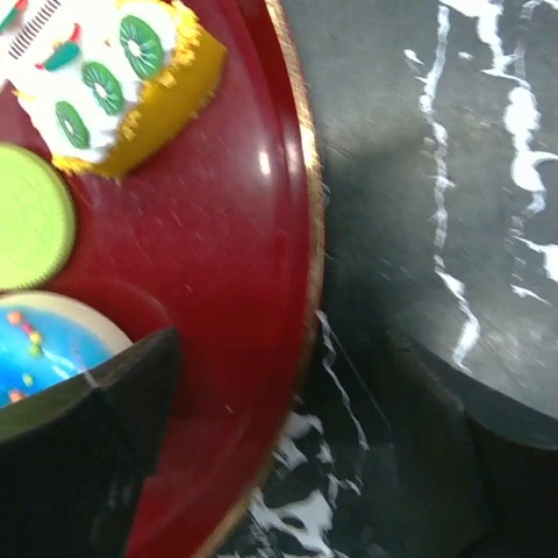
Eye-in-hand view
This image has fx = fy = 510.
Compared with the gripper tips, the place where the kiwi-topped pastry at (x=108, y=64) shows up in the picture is higher.
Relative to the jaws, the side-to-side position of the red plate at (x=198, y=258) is 0.9 inches to the left.
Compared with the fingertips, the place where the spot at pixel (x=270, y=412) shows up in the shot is lower.
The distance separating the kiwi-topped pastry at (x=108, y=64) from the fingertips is 3.3 inches.
